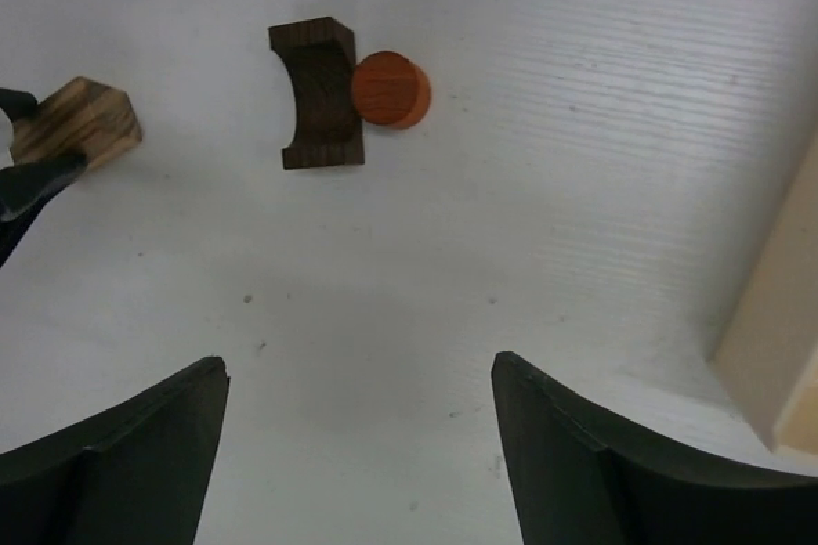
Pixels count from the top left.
TCP lateral offset to the dark notched block @ column 315, row 49	Left 20 mm.
the dark notched block @ column 315, row 49 along-axis distance ahead of gripper	143 mm.
gap fingertips the small reddish-brown block @ column 390, row 89	123 mm.
